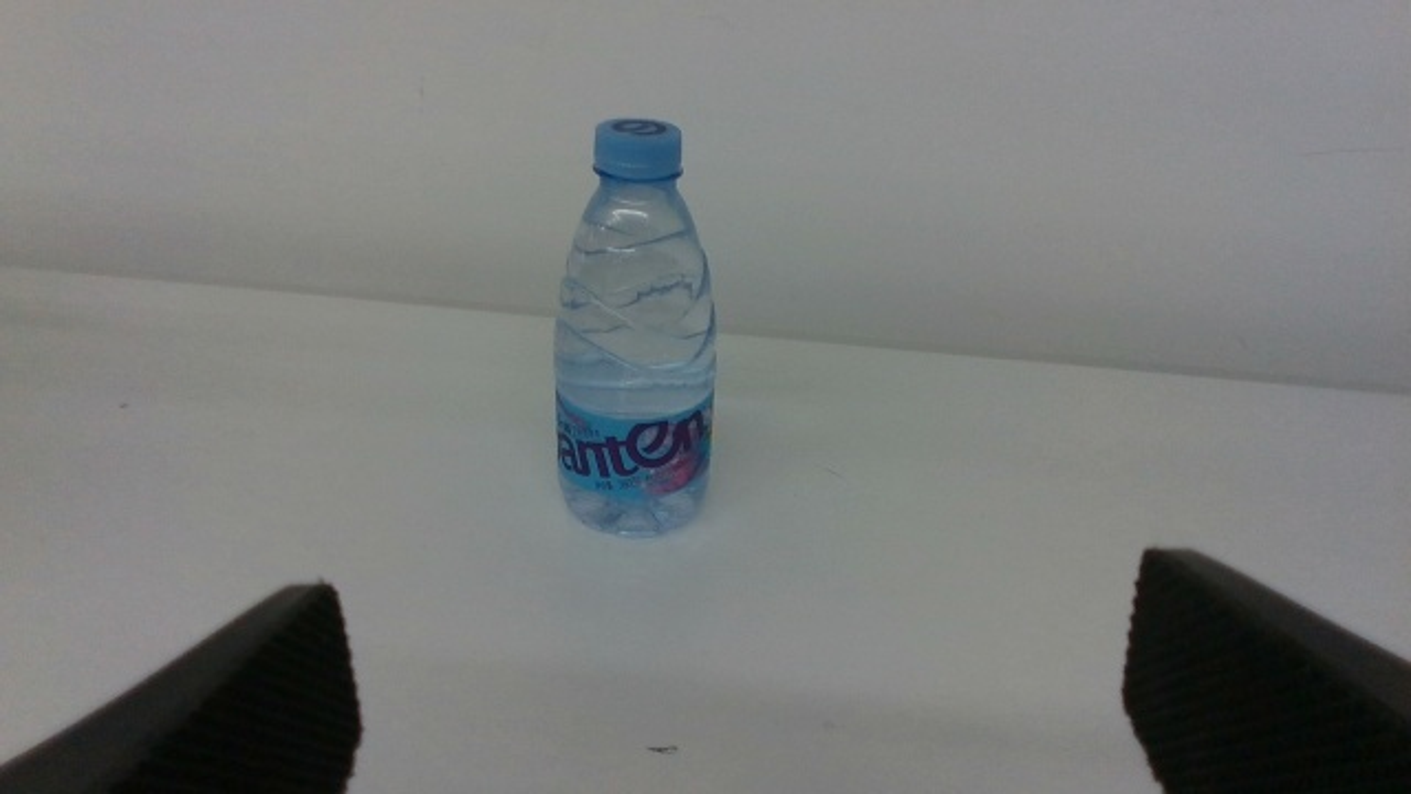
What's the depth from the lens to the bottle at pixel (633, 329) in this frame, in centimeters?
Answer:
Maybe 35.7 cm.
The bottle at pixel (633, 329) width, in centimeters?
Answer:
6.0 cm, roughly.
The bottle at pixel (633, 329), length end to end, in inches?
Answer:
That's around 6.4 in.
